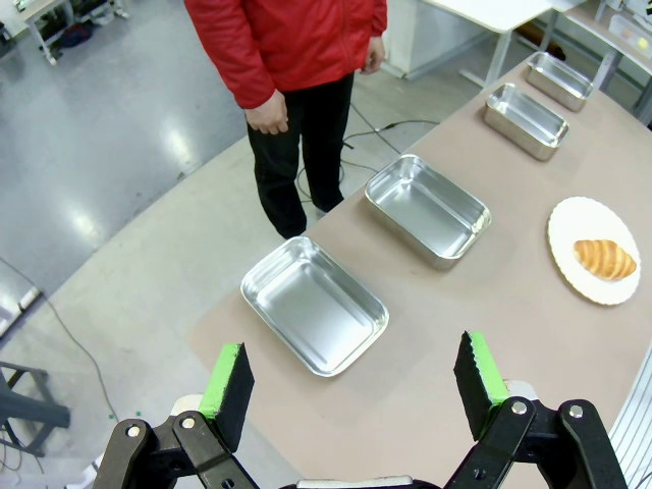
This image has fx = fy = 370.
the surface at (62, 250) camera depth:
1.62 metres
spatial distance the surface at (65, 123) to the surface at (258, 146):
2.14 metres
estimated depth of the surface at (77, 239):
1.65 metres
